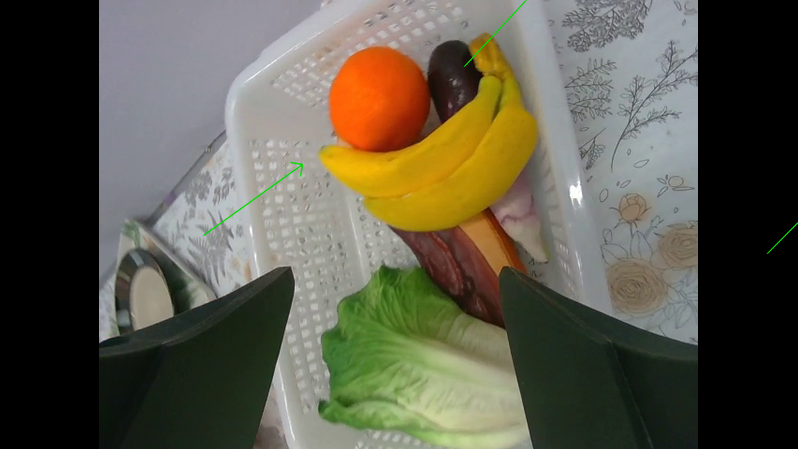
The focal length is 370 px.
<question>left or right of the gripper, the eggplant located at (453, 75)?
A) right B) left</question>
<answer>A) right</answer>
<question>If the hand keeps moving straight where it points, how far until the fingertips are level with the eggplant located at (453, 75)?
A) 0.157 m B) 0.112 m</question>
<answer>A) 0.157 m</answer>
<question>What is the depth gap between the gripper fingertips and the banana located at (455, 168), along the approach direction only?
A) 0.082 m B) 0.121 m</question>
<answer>A) 0.082 m</answer>
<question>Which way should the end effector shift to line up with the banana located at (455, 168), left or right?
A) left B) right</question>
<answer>B) right</answer>
